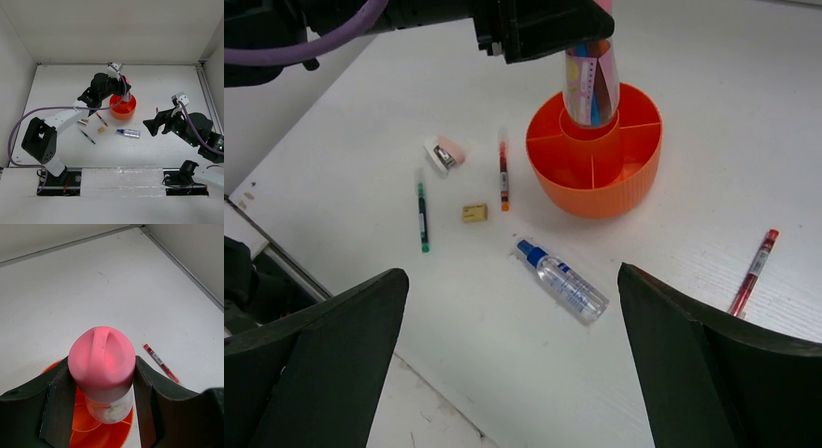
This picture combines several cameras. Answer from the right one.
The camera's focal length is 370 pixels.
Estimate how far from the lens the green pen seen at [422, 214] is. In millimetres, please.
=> 528 millimetres.
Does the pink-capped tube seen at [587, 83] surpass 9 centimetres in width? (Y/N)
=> N.
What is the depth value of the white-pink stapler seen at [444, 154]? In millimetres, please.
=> 544 millimetres.
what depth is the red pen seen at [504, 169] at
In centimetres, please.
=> 52 centimetres.
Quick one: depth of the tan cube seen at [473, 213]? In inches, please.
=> 20 inches.
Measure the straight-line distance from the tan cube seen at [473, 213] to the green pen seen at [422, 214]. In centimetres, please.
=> 8 centimetres.
